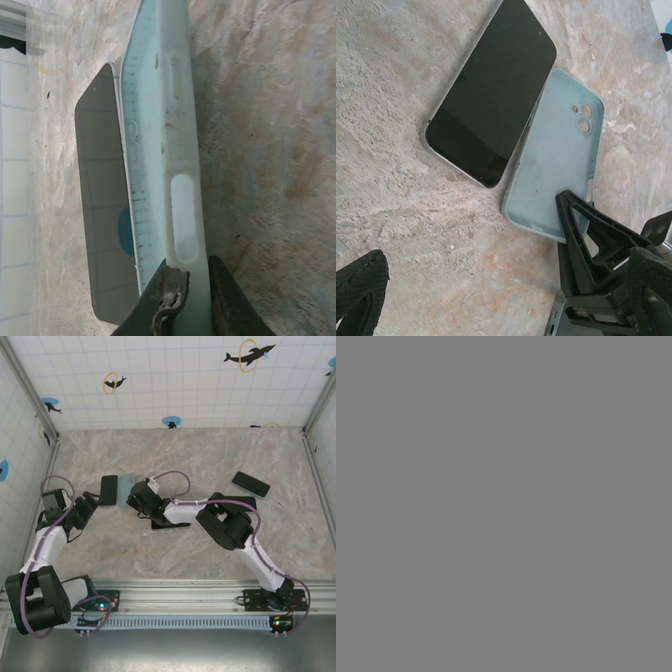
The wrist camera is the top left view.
Operator: What's the spacing between the jaw tips and the phone located at (102, 209)? Tell me briefly.
Robot: 4.0 inches, roughly.
